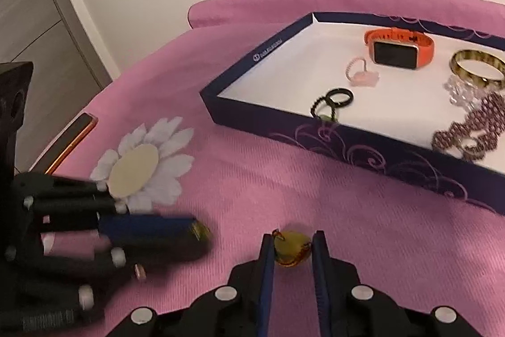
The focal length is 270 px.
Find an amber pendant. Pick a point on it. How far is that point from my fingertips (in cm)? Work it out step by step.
Where the fingertips would meet: at (293, 250), depth ~ 12.9 cm
Amber pendant: at (291, 248), depth ~ 12.4 cm
Forward = object depth - fingertip depth = 12.4 - 12.9 = -0.5 cm
Right of the fingertips ~ -0.1 cm
Down from the fingertips ~ -0.2 cm
Distance = sqrt(forward**2 + right**2 + down**2) = sqrt((-0.5)**2 + (-0.1)**2 + (-0.2)**2) = 0.5 cm
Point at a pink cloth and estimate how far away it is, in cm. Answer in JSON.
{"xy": [378, 223], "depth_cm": 13.6}
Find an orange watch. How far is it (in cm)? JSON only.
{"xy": [399, 46], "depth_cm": 20.6}
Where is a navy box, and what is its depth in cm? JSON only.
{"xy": [378, 160], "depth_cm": 14.6}
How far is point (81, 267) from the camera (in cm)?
8.9
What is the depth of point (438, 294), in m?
0.104
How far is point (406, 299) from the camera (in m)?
0.107
